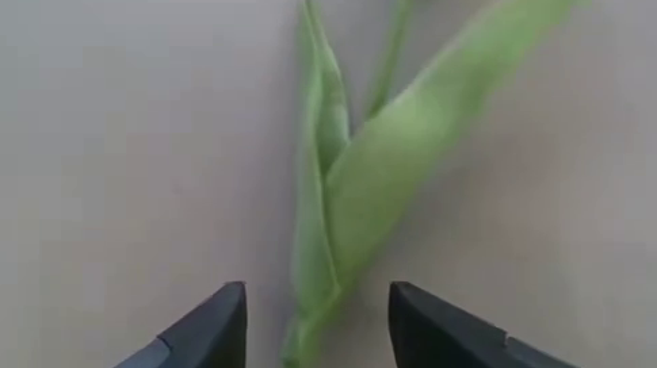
claw tip to the stem located at x=381, y=80 distance:
2.4 in
depth reading for the leaf located at x=384, y=164:
3.8 in
EE vertical move in image to aim at the leaf located at x=384, y=164:
up
left or right the leaf located at x=384, y=164:
right
